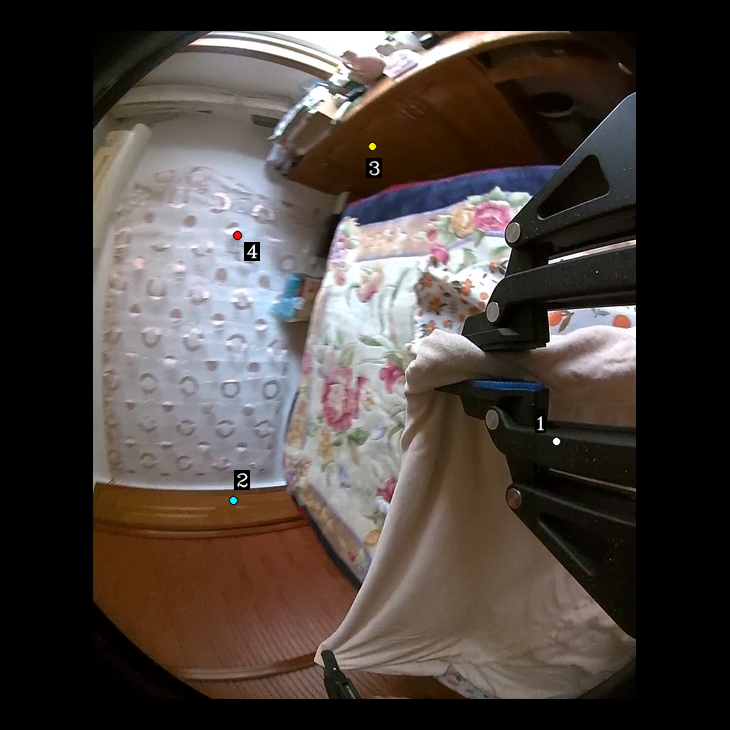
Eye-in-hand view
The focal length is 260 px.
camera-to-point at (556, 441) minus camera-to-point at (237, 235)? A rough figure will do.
-128 cm.
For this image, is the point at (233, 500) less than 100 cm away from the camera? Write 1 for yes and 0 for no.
0
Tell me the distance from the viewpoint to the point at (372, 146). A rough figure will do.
Depth: 99 cm.
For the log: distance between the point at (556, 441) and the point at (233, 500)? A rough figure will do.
Close to 221 cm.
